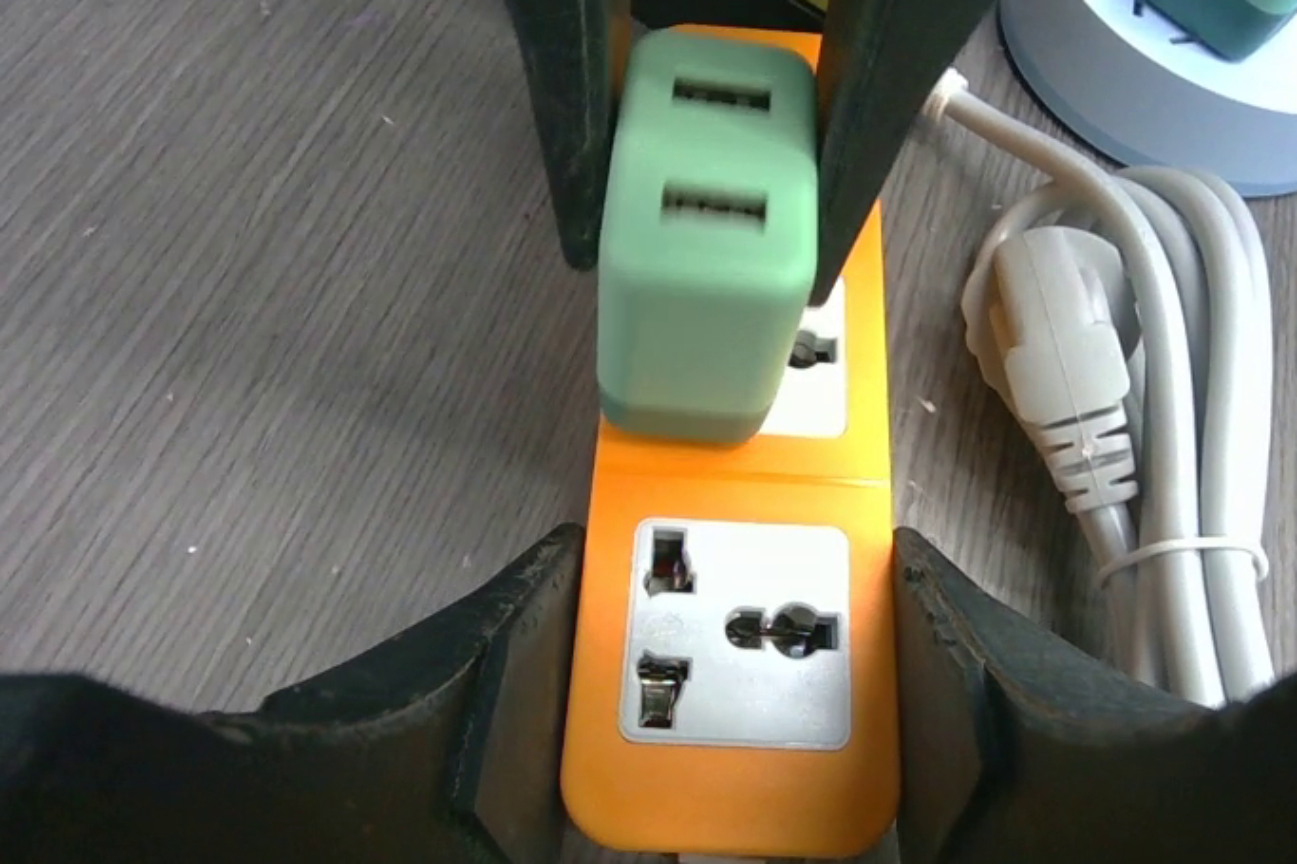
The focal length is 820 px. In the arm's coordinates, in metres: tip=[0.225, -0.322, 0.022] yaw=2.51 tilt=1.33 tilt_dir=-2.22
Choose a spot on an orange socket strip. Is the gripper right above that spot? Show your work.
Orange socket strip: pixel (669, 798)
Where the gripper would land: (730, 546)
Offset right in the picture ≈ -0.010 m
Offset up in the picture ≈ -0.044 m
Picture right, in the arm's axes = (cos(yaw), sin(yaw)) = (cos(2.51), sin(2.51)) = (-0.807, 0.590)
Picture up, in the arm's axes = (-sin(yaw), cos(yaw)) = (-0.590, -0.807)
Move = offset right × picture right + offset up × picture up = -0.010 × (-0.807, 0.590) + (-0.044) × (-0.590, -0.807) = (0.034, 0.030) m
Goal = tip + move = (0.225, -0.322) + (0.034, 0.030) = (0.259, -0.292) m
Distance to move = √(0.034² + 0.030²) = 0.045 m
Lined up (within 0.02 m)? 0.045 ≥ 0.02, so no
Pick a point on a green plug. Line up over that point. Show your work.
Green plug: pixel (707, 234)
Where the gripper would land: (730, 546)
Offset right in the picture ≈ -0.008 m
Offset up in the picture ≈ 0.014 m
Picture right, in the arm's axes = (cos(yaw), sin(yaw)) = (cos(2.51), sin(2.51)) = (-0.807, 0.590)
Picture up, in the arm's axes = (-sin(yaw), cos(yaw)) = (-0.590, -0.807)
Move = offset right × picture right + offset up × picture up = -0.008 × (-0.807, 0.590) + 0.014 × (-0.590, -0.807) = (-0.002, -0.016) m
Goal = tip + move = (0.225, -0.322) + (-0.002, -0.016) = (0.223, -0.338) m
Distance to move = √((-0.002)² + (-0.016)²) = 0.016 m
Lined up to begin with (within 0.02 m)? 0.016 < 0.02, so yes
